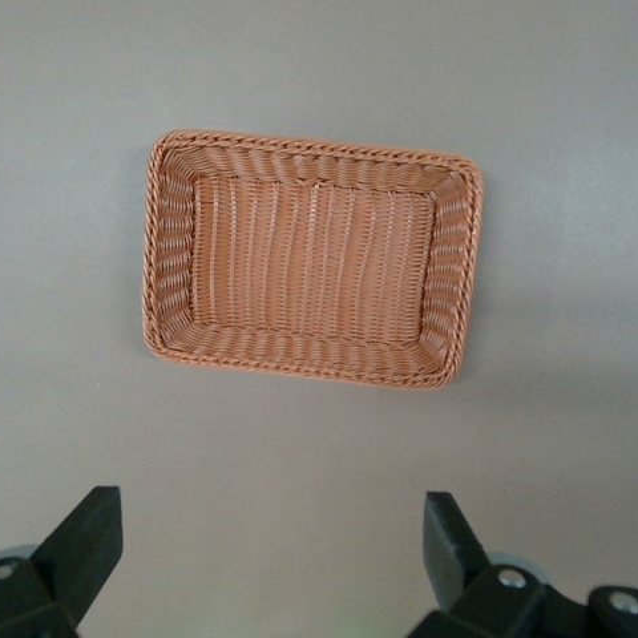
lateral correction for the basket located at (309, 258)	right
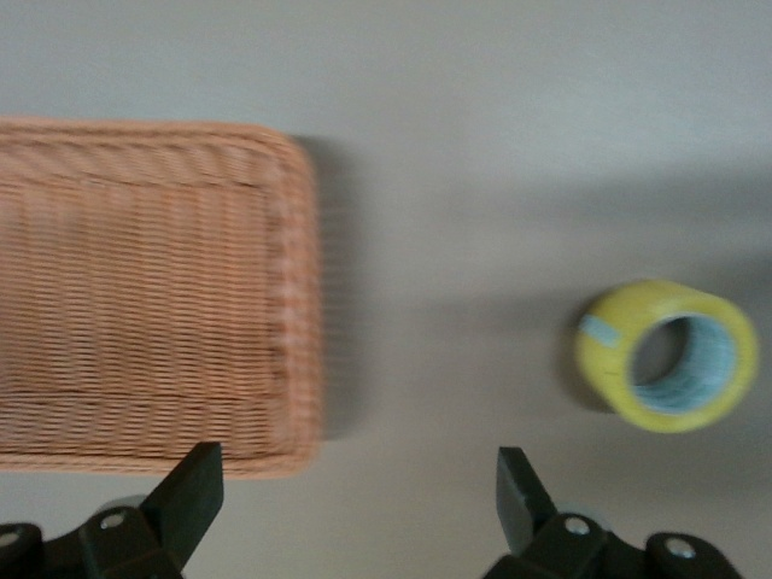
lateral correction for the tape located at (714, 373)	right
